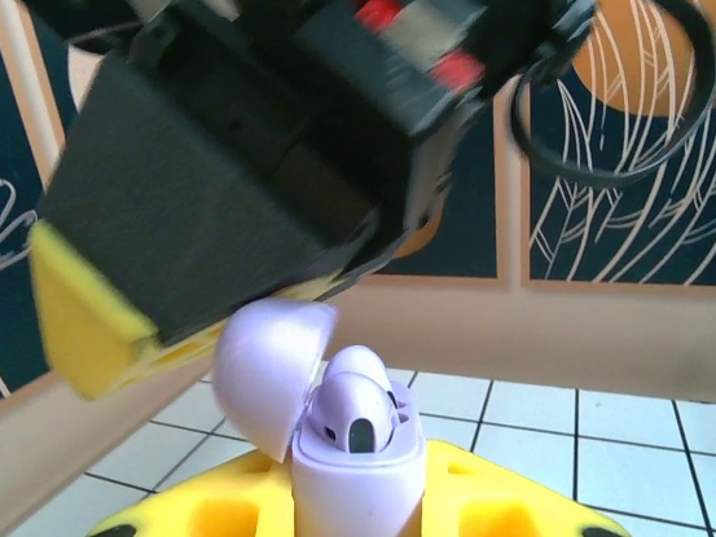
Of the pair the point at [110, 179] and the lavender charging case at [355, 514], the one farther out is the point at [110, 179].
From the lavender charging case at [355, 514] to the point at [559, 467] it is 19.5 in.
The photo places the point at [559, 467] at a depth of 19.4 in.
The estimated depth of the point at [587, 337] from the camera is 26.2 in.
